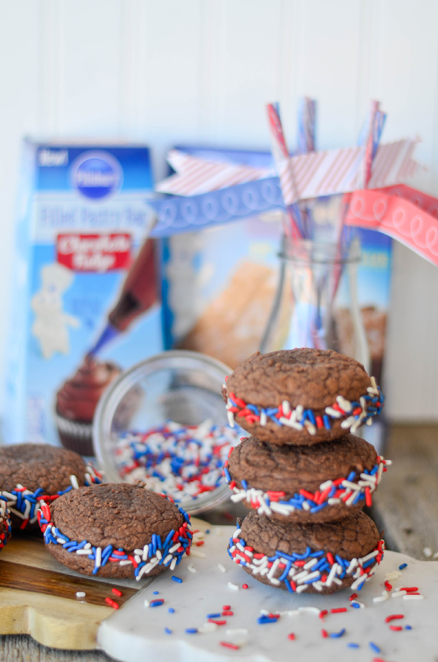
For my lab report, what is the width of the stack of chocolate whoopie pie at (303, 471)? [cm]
Around 6.4 centimeters.
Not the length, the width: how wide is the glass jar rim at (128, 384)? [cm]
Around 7.5 centimeters.
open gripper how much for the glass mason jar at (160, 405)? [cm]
Around 8.4 centimeters.
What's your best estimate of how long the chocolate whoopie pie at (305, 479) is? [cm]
Around 6.1 centimeters.
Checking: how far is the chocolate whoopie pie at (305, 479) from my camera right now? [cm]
Around 38.9 centimeters.
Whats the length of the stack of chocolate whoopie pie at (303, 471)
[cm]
Around 9.5 centimeters.
